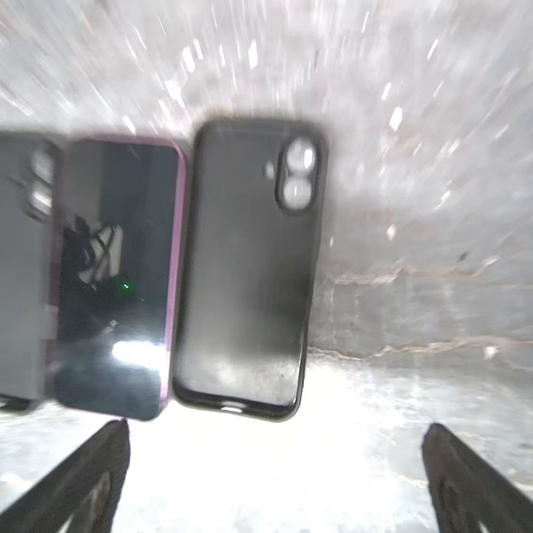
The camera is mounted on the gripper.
estimated width of the black case at x=251, y=269: 3 inches.
camera range to the purple-edged phone at x=117, y=273: 7 inches.
the black case at x=251, y=269 depth estimate: 7 inches.
